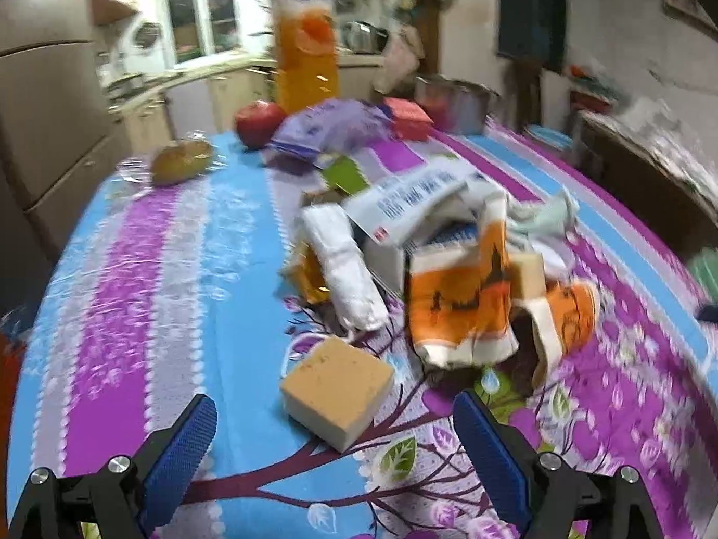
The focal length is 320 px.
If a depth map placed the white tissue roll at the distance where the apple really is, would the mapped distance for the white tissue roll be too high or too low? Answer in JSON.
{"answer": "too high"}
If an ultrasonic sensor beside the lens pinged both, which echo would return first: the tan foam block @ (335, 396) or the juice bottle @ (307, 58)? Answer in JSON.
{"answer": "the tan foam block"}
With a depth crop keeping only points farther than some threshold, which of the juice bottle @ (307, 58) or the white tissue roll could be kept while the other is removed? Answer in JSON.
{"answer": "the juice bottle"}
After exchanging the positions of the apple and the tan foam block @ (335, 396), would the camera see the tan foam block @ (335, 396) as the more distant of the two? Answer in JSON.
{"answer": "yes"}
